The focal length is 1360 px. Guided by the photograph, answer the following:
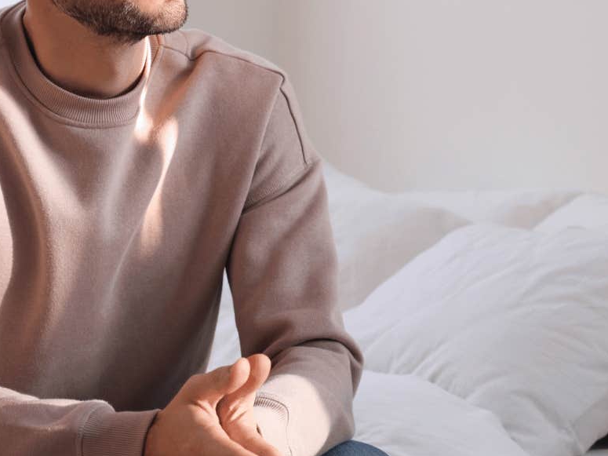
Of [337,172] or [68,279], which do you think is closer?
[68,279]

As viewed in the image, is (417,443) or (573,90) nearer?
(417,443)

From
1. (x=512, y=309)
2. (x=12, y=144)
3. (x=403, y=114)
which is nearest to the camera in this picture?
(x=12, y=144)

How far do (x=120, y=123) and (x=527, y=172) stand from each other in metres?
1.16

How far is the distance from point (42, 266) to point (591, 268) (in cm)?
68

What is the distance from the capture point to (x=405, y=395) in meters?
1.48

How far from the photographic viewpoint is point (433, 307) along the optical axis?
1744 mm

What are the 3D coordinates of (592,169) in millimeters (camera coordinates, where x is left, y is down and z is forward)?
(-472, -96, 2197)

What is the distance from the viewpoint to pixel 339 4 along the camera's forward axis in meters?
3.11

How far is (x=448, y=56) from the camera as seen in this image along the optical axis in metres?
2.65

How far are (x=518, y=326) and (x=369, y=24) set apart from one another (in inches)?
58.1

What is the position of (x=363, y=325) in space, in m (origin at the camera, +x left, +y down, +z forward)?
(-0.08, 0.13, 1.84)

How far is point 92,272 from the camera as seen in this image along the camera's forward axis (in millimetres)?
1366

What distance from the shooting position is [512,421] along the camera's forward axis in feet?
4.93

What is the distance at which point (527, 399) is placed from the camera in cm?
152

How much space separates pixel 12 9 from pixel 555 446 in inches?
29.9

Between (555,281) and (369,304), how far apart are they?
33 cm

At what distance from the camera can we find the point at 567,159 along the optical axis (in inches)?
89.2

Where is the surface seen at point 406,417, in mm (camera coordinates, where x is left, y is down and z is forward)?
(-107, 195, 1411)

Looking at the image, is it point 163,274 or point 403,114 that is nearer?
point 163,274

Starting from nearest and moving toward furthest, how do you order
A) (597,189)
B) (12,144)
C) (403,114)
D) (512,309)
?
(12,144) < (512,309) < (597,189) < (403,114)

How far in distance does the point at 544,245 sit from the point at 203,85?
1.81 ft

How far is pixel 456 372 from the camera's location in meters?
1.58
